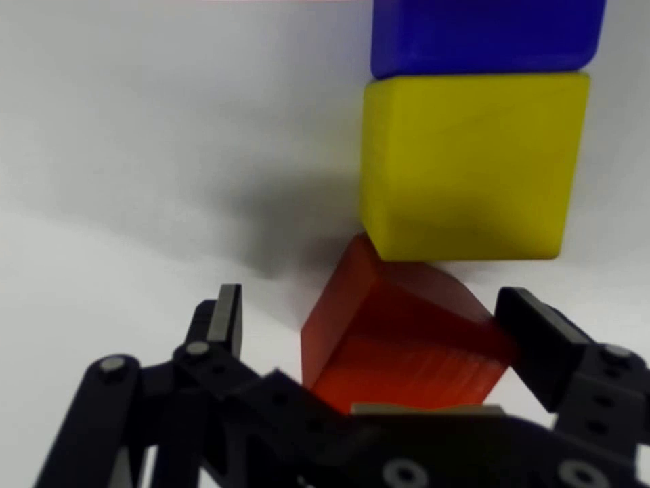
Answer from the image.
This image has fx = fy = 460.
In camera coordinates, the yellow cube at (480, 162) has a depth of 12.7 centimetres.
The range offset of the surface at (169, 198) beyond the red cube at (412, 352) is 3.2 centimetres.
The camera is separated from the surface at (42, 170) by 16.7 centimetres.
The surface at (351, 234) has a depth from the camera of 18.2 centimetres.
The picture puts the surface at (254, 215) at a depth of 17.8 centimetres.
